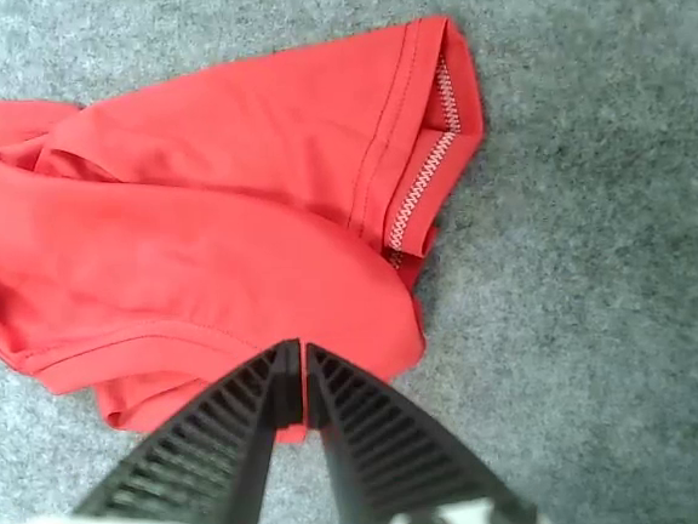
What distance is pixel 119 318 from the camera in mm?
250

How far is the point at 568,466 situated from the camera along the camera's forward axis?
25.6 centimetres

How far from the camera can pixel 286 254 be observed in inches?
8.88

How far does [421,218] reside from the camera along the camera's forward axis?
22.7 cm

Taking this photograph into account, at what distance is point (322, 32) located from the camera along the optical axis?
250mm

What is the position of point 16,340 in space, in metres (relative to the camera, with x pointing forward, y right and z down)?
(0.258, -0.159, 0.037)

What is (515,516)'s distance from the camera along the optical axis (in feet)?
0.243

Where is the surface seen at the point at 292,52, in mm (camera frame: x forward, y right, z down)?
(240, -25, -92)

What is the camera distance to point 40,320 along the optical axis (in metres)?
0.263

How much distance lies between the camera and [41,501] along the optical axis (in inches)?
11.22

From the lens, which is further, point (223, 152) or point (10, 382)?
point (10, 382)

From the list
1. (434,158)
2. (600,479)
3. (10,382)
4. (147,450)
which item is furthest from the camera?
(10,382)

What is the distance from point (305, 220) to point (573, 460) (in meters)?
0.165

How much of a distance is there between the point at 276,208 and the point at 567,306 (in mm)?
137

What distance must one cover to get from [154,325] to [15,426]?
0.112 m

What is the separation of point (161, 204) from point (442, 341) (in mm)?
141

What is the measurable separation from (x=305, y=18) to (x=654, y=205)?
0.576 ft

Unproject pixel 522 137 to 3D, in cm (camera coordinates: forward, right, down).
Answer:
(24.6, 7.7, -5.5)

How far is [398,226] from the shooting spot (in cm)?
23.1

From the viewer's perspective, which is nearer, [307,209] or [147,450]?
[147,450]

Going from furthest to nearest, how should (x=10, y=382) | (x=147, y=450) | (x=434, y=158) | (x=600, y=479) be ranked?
(x=10, y=382), (x=600, y=479), (x=434, y=158), (x=147, y=450)

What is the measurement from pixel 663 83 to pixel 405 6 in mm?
115
